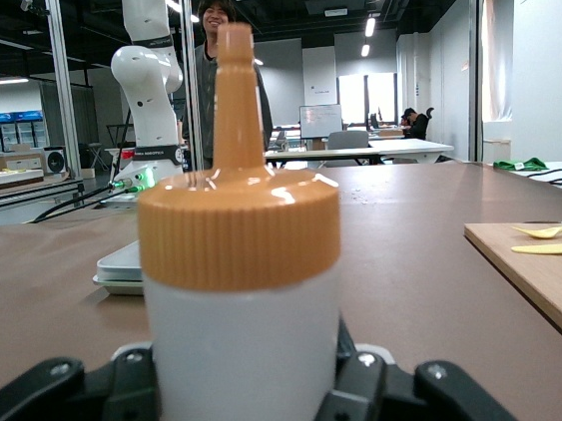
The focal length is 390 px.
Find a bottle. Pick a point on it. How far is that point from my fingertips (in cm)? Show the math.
Where the fingertips would meet: pixel (262, 323), depth ≈ 16.4 cm
Bottle: pixel (240, 241), depth ≈ 8.3 cm
Forward = object depth − fingertip depth = 8.3 − 16.4 = -8.1 cm
Right of the fingertips ≈ 0.1 cm
Down from the fingertips ≈ -4.7 cm
Distance = √(forward² + right² + down²) = √((-8.1)² + 0.1² + (-4.7)²) = 9.4 cm
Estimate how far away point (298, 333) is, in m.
0.091
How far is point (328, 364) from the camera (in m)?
0.104
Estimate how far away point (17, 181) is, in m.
1.672
